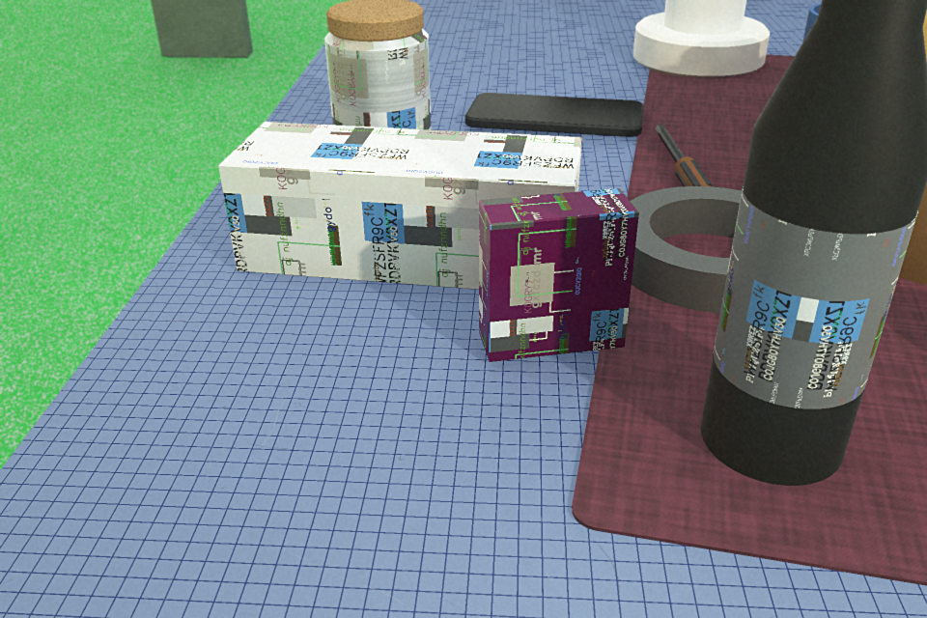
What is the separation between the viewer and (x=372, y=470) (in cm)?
36.0

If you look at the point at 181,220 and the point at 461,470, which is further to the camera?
the point at 181,220

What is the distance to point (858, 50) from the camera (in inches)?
10.56

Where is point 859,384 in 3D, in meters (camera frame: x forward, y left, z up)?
(0.329, -0.153, -0.029)

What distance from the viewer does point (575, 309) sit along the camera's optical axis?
0.414 metres

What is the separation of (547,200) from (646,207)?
0.440ft

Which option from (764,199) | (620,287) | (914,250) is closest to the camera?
(764,199)

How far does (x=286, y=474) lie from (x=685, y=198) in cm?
30.3

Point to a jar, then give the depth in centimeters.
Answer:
[379,65], 59.0 centimeters

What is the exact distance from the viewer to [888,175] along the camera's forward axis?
0.904ft

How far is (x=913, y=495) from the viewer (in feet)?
1.123

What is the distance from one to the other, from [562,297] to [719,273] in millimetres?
96

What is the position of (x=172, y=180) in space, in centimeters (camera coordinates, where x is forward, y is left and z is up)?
(231.5, 79.1, 35.0)

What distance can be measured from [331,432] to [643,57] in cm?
59.1

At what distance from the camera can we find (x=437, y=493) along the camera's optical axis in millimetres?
348

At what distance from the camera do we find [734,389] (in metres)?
0.341

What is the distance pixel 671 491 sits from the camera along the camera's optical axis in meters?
0.346

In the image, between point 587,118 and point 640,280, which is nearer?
point 640,280
